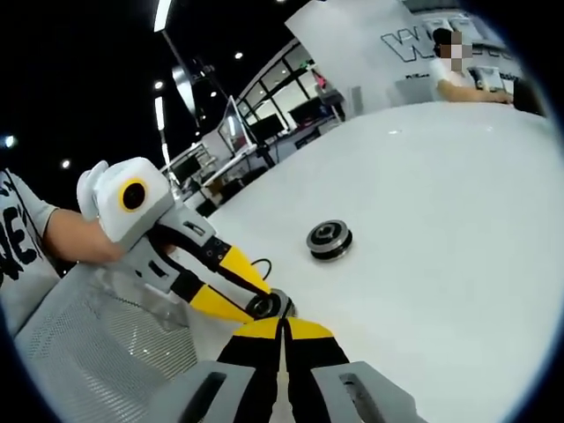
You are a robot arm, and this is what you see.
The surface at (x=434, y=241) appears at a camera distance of 11.6 centimetres.
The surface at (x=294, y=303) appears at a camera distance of 14.7 centimetres.
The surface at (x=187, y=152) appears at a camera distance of 434.9 centimetres.
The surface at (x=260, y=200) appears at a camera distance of 43.9 centimetres.
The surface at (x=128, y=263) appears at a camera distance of 10.9 centimetres.
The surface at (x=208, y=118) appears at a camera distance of 399.1 centimetres.
